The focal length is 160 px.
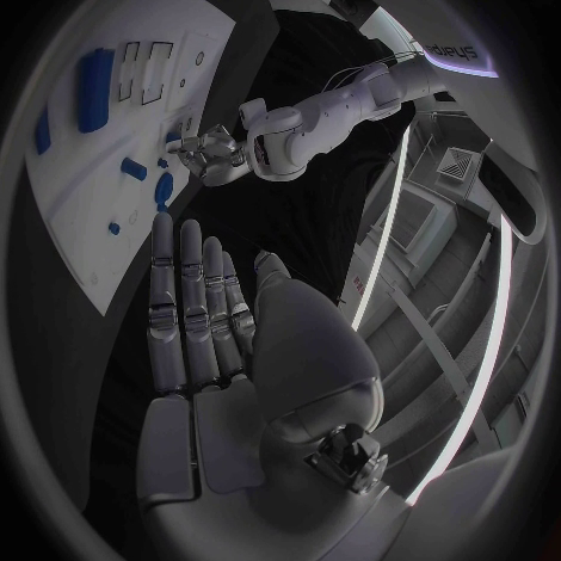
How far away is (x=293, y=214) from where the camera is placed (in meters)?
1.04

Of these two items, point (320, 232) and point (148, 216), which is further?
point (320, 232)

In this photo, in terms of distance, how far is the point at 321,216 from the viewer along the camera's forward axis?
1107 mm

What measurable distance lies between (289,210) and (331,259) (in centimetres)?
47.8

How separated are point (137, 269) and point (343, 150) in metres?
1.29

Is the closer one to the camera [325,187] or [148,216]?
[148,216]

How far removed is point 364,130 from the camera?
0.97 meters

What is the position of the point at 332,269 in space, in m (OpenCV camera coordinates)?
(0.420, -0.073, 1.270)

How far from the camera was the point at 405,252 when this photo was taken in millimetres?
1950

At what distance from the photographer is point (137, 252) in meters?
0.27

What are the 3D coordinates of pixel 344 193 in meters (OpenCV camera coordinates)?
(0.486, -0.522, 1.103)

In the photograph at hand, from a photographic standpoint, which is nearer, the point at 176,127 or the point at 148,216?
the point at 176,127

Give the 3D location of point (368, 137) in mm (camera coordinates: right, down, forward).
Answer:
(714, -914, 996)

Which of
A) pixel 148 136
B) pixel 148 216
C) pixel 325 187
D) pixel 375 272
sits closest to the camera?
pixel 148 136

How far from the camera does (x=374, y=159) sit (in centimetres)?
107.9

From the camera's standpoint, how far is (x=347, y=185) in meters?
1.09

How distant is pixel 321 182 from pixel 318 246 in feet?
1.24

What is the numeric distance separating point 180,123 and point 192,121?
0.05m

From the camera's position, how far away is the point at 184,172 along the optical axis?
355mm

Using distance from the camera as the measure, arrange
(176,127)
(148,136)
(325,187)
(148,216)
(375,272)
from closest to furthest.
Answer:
1. (148,136)
2. (176,127)
3. (148,216)
4. (325,187)
5. (375,272)

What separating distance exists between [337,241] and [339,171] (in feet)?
1.42

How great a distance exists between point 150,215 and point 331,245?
1.16m

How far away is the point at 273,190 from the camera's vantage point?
3.120 ft
